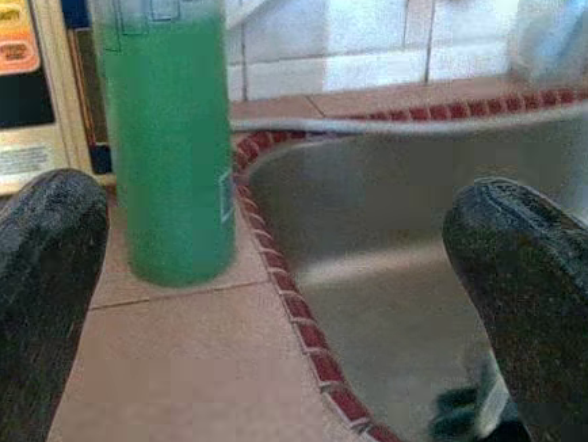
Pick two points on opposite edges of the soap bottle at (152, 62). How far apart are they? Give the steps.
True span ~ 5.5 cm
Endpoints: (96, 64), (226, 60)
Span in pixels = sqrt((226 - 96)**2 + (64 - 60)**2) = 130 px
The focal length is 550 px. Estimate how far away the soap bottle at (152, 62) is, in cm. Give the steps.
Depth = focal length * true span / span in pixels = 550 * 5.5 / 130 = 23.3 cm
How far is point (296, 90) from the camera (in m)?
0.52
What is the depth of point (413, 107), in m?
0.49
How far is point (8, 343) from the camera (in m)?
0.07
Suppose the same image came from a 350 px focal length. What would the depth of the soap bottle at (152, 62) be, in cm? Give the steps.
Depth = focal length * true span / span in pixels = 350 * 5.5 / 130 = 14.8 cm
